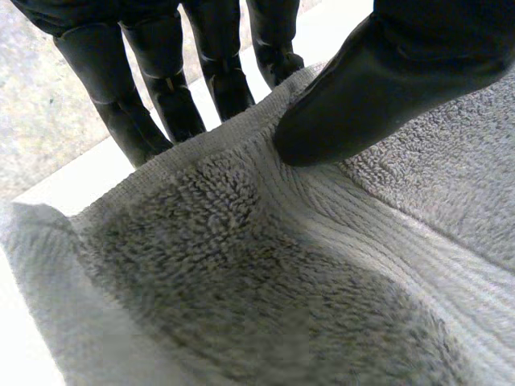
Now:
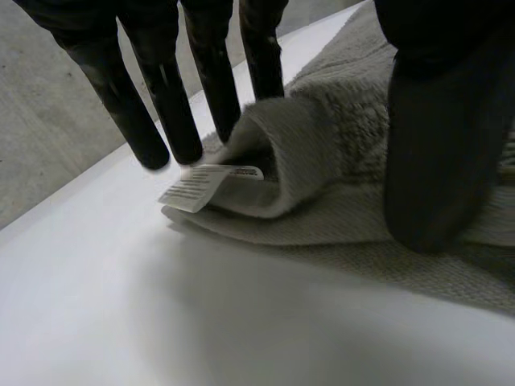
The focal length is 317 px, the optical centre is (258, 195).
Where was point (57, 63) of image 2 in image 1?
out of view
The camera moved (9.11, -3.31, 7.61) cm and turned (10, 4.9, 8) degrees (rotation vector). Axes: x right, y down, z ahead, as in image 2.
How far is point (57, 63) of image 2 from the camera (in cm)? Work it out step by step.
In image 1: out of view, so can't triangulate
Depth ≈ 55.0 cm
